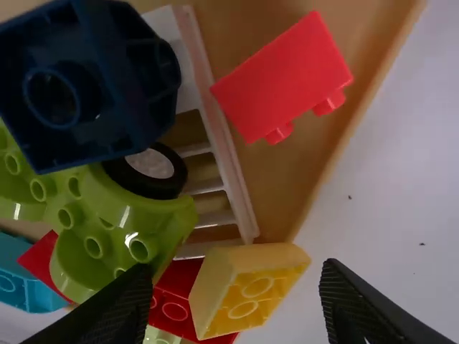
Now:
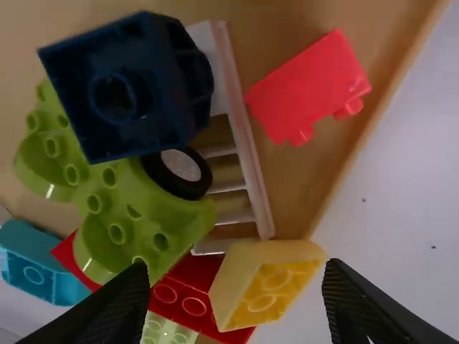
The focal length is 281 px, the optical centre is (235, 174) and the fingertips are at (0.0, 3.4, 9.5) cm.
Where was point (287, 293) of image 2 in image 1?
[270, 298]
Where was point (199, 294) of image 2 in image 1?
[178, 299]
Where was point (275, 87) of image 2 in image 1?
[246, 80]
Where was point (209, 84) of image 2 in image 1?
[174, 77]
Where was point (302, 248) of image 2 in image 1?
[283, 252]
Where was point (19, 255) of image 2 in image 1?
out of view
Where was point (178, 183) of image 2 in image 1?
[149, 183]
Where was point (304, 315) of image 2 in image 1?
[293, 318]
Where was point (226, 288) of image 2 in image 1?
[203, 296]
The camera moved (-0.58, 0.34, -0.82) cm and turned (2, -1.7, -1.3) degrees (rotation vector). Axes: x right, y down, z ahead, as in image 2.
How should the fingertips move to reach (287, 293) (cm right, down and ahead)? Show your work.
In image 1: (270, 298)
Lens distortion: small
With the camera's turn undone = (270, 298) rotated by (-2, 1.7, 1.3) degrees = (276, 311)
Parallax in y = 311 − 293 = 18 px
Pixels from centre = 311 − 174 = 137 px
Depth = (focal length × move down − pixels from centre × move ahead) ÷ parallax = (281 × 0.34 − 137 × (-0.82)) ÷ 18 = (95.54 − (-112.34)) ÷ 18 = 207.88 ÷ 18 = 11.5 cm
Right of the camera = (x − centre x) × depth ÷ focal length = (287 − 235) × 11.5 ÷ 281 = 2.1 cm
Down from the camera = (y − centre y) × depth ÷ focal length = (293 − 174) × 11.5 ÷ 281 = 4.9 cm
From the fingertips = (right, down, depth) − fingertips = (2.1, 4.9, 11.5) − (0.0, 3.4, 9.5) = (2.1, 1.5, 2.0) cm
Is that point where the fingertips would close? no
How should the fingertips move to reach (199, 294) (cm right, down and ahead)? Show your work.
In image 1: (178, 299)
Lens distortion: small
With the camera's turn undone = (178, 299) rotated by (-2, 1.7, 1.3) degrees = (183, 309)
Parallax in x = 183 − 199 = -16 px
Pixels from centre = 183 − 235 = -52 px
Depth = (focal length × move right − pixels from centre × move ahead) ÷ parallax = (281 × (-0.58) − (-52) × (-0.82)) ÷ (-16) = (-162.98 − 42.64) ÷ (-16) = -205.62 ÷ (-16) = 12.9 cm
Right of the camera = (x − centre x) × depth ÷ focal length = (199 − 235) × 12.9 ÷ 281 = -1.7 cm
Down from the camera = (y − centre y) × depth ÷ focal length = (294 − 174) × 12.9 ÷ 281 = 5.5 cm
From the fingertips = (right, down, depth) − fingertips = (-1.7, 5.5, 12.9) − (0.0, 3.4, 9.5) = (-1.7, 2.1, 3.4) cm
Is that point where the fingertips would close? no
